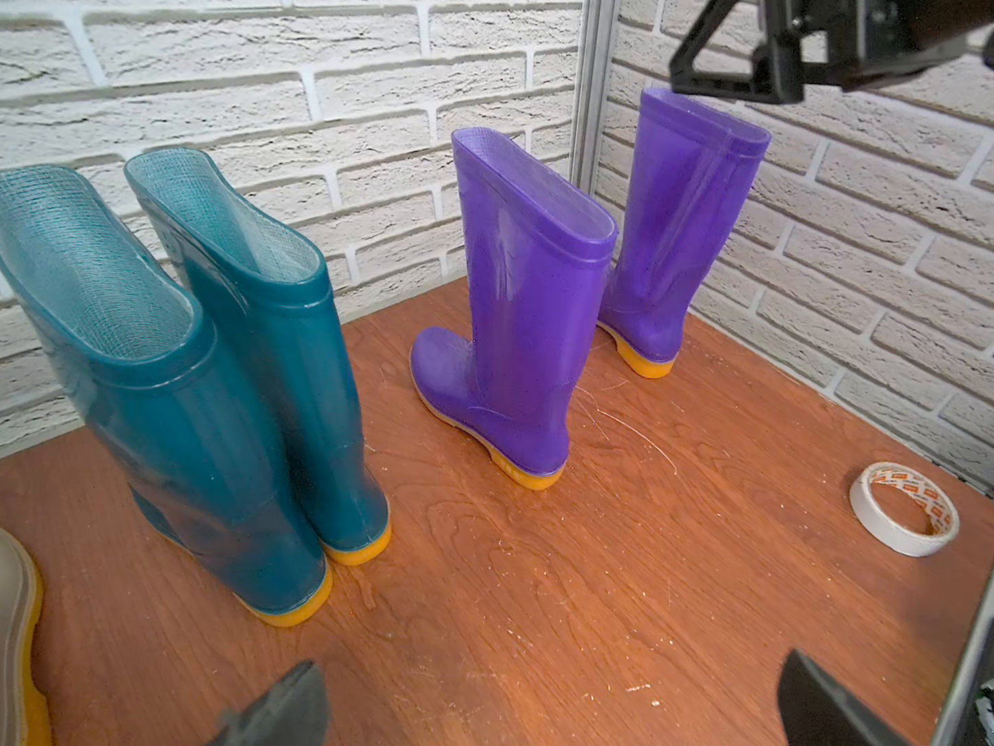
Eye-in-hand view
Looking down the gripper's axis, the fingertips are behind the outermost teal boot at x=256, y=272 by 164 mm.
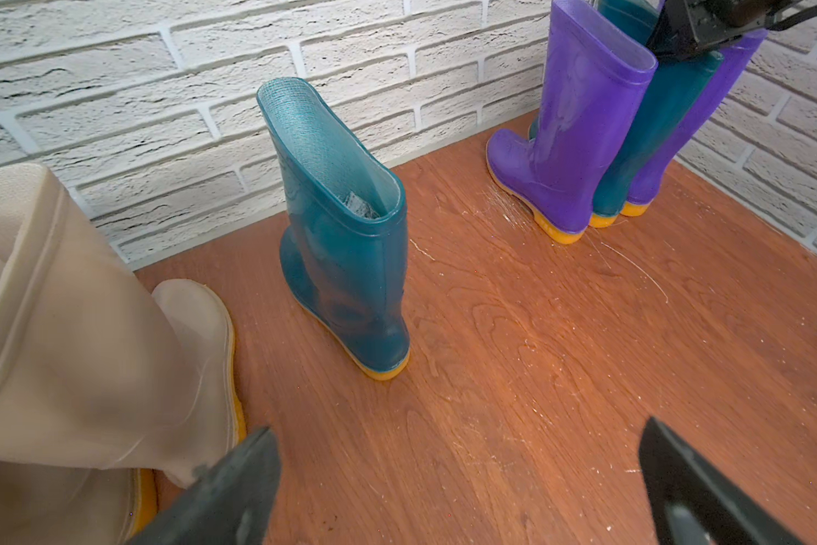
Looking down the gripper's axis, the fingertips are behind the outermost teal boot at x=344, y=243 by 153 mm.
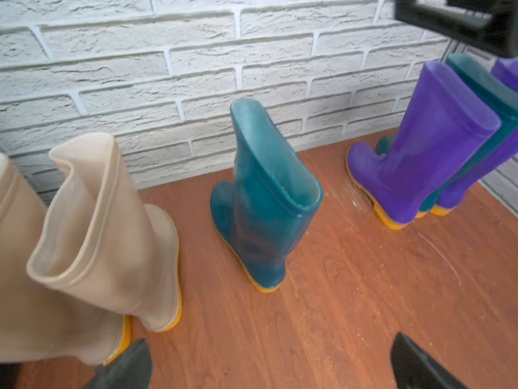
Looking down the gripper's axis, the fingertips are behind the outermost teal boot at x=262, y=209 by 174 mm.
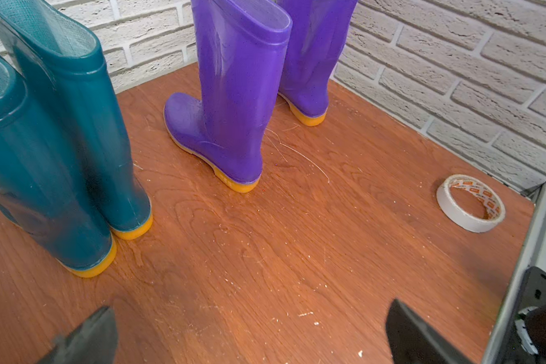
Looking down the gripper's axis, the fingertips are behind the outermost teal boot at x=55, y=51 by 148 mm.
